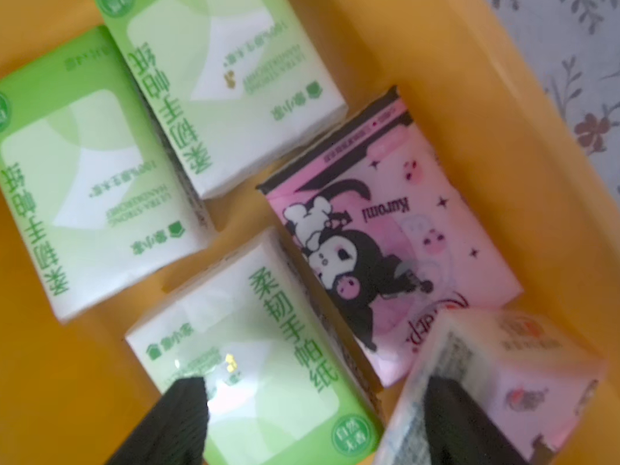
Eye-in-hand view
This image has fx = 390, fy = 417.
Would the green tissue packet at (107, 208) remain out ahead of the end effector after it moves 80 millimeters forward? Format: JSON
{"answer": false}

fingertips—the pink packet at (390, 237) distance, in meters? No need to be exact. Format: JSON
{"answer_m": 0.05}

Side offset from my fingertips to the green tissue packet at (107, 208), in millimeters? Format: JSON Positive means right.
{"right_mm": -64}

